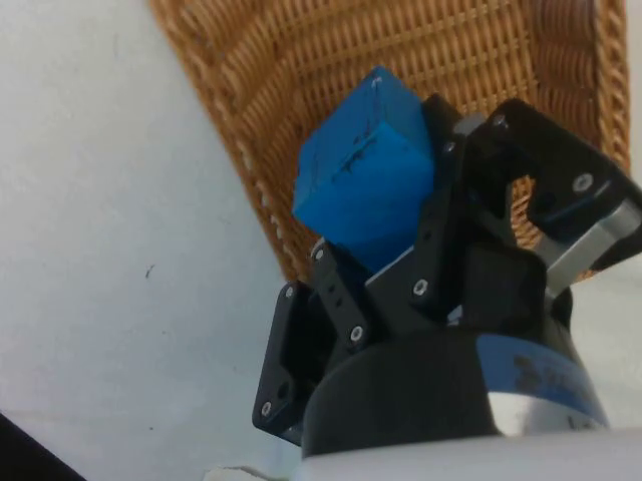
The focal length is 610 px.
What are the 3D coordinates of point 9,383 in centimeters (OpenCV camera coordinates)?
(-28.1, 11.9, 55.1)

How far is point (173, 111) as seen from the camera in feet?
1.19

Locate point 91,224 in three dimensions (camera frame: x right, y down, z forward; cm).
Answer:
(-16.0, -1.8, 42.4)

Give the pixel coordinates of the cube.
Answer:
(367, 170)

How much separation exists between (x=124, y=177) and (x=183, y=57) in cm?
14.1

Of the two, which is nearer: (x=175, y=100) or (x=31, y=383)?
(x=175, y=100)

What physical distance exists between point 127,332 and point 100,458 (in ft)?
0.71

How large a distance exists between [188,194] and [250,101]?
0.12 meters

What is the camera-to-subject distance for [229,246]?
434 mm

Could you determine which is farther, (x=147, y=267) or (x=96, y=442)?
(x=96, y=442)

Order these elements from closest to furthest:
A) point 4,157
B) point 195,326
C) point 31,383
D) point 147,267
point 4,157, point 147,267, point 195,326, point 31,383

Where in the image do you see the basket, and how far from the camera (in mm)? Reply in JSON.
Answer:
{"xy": [251, 149], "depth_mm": 312}

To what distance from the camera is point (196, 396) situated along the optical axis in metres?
0.56

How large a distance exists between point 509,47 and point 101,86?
0.23 m

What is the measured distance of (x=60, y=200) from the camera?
41.1 cm

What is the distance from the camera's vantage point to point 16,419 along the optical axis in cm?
59.2

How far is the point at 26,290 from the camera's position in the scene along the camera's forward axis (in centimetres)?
46.9

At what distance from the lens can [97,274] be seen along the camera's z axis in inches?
17.97

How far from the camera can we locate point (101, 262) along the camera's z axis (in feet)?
1.47
